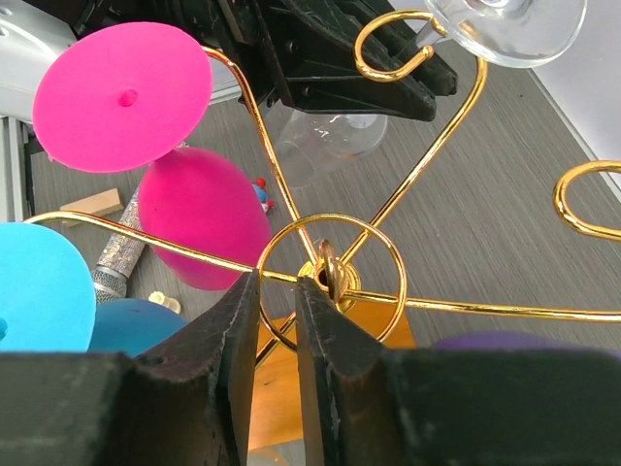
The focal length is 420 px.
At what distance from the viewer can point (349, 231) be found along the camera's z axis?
513mm

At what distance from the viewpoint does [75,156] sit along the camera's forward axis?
15.3 centimetres

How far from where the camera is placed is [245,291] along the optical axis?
120 mm

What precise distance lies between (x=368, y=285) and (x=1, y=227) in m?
0.39

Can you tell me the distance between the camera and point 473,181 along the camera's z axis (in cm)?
54.5

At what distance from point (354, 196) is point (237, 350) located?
1.487ft

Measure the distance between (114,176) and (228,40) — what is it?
39.9 cm

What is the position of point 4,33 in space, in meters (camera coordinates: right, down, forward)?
(-0.160, -0.104, 0.207)

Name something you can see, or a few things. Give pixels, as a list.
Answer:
- pink glass [123,97]

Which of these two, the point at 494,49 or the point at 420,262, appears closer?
the point at 494,49

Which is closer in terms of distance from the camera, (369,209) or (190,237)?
(190,237)

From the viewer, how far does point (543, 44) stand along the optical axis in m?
0.15

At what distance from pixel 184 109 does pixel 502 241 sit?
453 mm

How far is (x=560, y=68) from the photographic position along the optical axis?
587 millimetres

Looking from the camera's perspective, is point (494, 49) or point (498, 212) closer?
point (494, 49)

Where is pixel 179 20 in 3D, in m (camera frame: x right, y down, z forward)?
(-0.075, -0.120, 0.232)

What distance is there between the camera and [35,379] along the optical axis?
1.23 inches

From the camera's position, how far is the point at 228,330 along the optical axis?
0.298 feet
